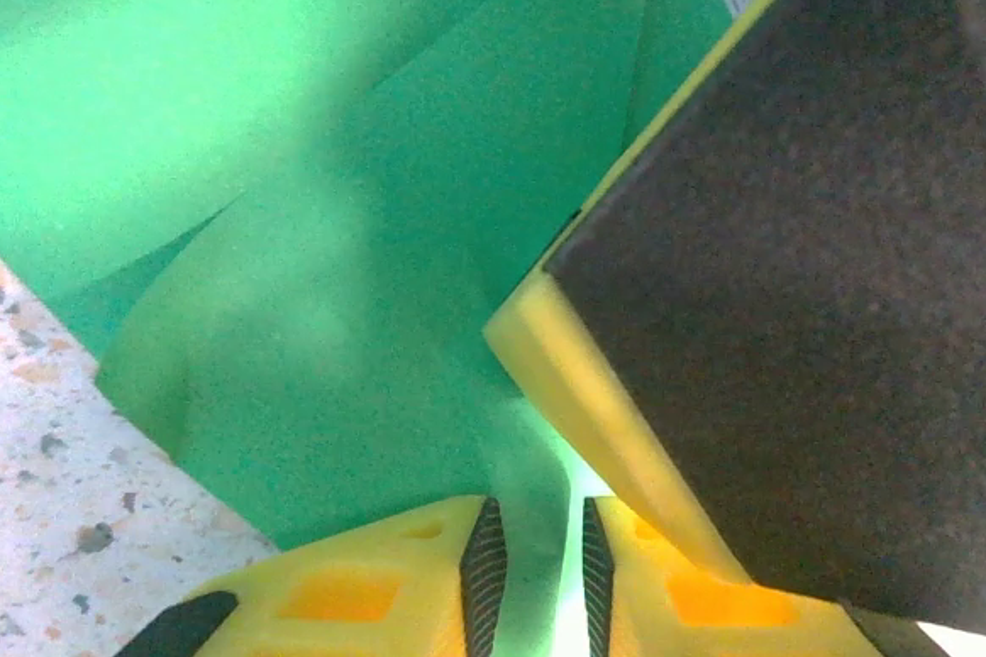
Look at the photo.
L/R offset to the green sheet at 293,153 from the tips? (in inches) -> 1.1 in left
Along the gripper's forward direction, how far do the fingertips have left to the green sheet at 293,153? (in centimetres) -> Approximately 0.8 cm
